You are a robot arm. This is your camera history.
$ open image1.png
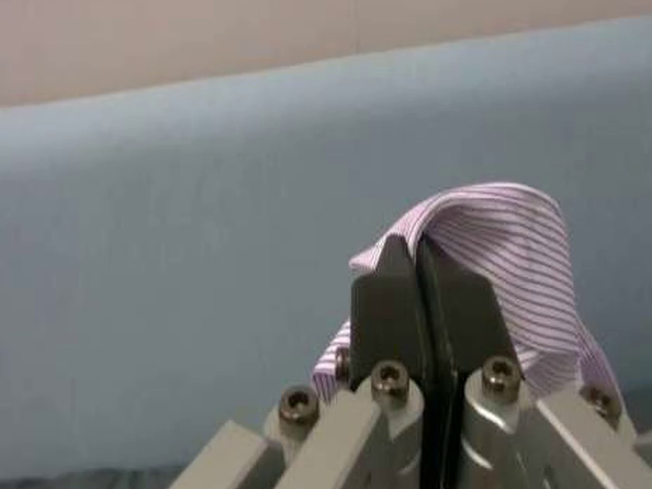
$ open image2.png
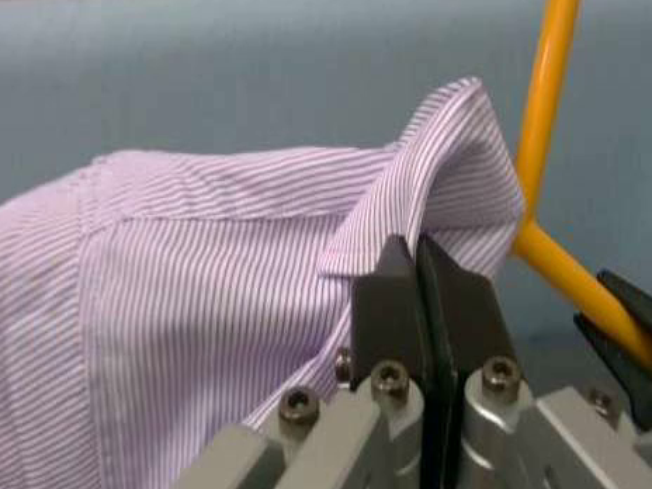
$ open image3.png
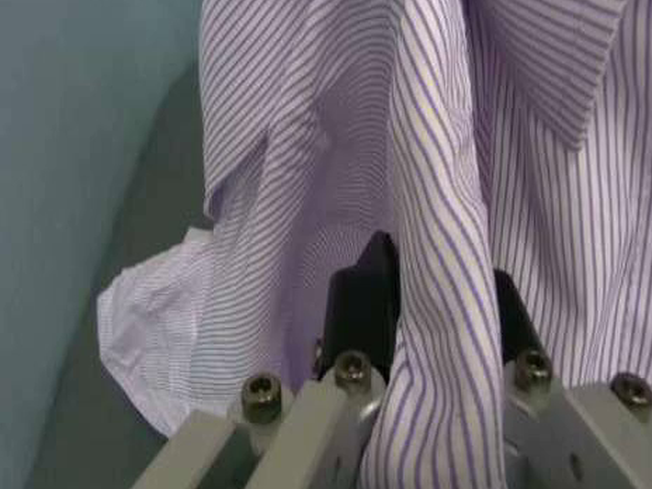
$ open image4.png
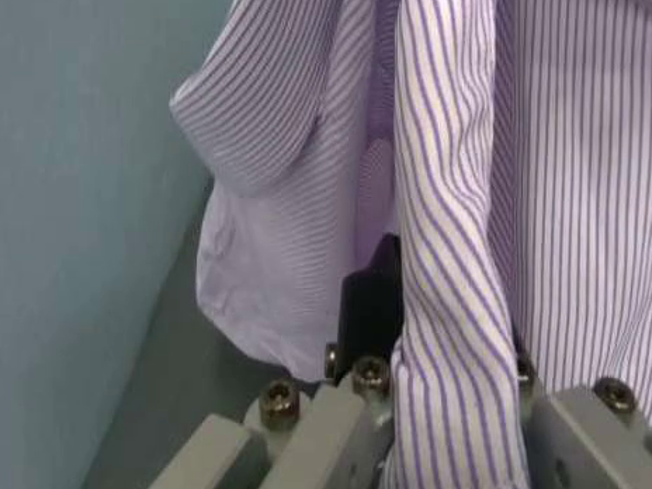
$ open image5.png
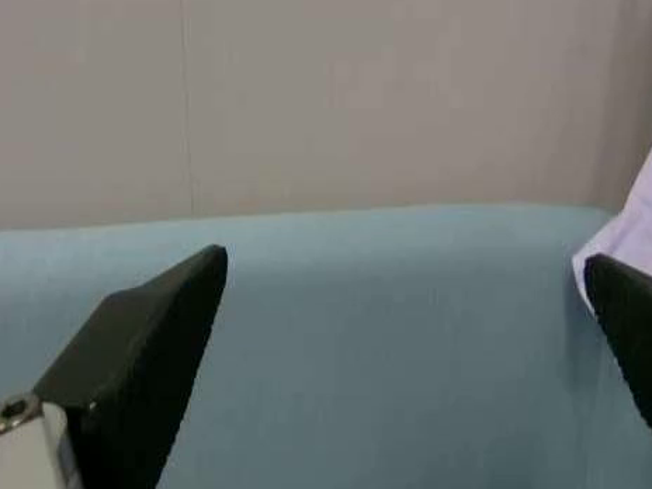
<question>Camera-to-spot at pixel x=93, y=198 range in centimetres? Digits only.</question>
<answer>60.0</answer>
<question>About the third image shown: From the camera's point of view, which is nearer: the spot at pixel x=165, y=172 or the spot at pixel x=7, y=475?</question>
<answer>spot at pixel x=7, y=475</answer>
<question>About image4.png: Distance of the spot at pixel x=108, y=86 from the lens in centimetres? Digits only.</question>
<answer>55.8</answer>
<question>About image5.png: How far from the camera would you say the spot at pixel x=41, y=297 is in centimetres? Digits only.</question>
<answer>50.0</answer>
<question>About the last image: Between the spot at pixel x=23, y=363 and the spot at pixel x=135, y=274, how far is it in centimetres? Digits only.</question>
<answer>12.9</answer>
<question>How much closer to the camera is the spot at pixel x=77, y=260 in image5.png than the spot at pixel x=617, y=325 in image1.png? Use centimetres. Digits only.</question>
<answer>10.1</answer>
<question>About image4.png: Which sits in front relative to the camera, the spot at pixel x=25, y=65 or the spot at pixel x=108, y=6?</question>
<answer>spot at pixel x=25, y=65</answer>
